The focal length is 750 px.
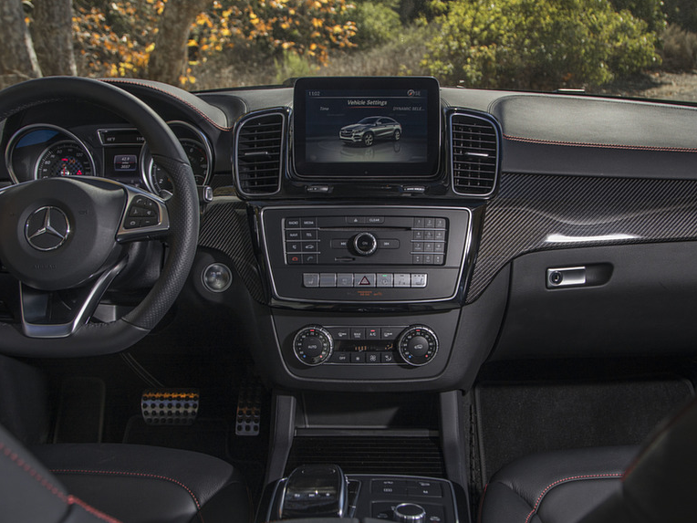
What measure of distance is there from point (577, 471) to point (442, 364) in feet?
1.87

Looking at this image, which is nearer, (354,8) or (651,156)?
(651,156)

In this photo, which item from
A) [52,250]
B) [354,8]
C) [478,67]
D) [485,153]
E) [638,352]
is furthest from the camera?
[354,8]

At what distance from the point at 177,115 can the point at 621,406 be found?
2029mm

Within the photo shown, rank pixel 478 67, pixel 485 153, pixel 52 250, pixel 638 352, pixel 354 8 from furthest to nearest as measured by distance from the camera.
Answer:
pixel 354 8
pixel 478 67
pixel 638 352
pixel 485 153
pixel 52 250

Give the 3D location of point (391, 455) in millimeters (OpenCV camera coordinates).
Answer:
(136, 614, 2375)

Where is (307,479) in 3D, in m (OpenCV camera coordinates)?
(-0.10, 0.54, 1.87)

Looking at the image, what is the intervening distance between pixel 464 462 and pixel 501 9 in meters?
2.13

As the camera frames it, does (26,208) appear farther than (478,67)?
No

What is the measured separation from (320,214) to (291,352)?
45 cm

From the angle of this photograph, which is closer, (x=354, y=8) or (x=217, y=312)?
(x=217, y=312)

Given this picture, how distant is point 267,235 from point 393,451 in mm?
794

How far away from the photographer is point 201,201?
2.30 meters

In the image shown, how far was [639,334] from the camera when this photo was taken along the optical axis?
2595 millimetres

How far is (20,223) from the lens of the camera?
190 centimetres

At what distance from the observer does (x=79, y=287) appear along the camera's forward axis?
6.56 feet

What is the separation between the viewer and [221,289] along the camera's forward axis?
2431mm

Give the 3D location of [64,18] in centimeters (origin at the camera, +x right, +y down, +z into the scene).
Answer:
(-177, -151, 462)

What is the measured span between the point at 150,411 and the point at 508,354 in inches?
55.3

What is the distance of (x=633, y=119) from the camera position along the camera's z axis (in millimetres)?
2584

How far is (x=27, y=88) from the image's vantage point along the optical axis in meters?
1.92

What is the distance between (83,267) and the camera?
191cm

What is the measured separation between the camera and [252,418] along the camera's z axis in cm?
287
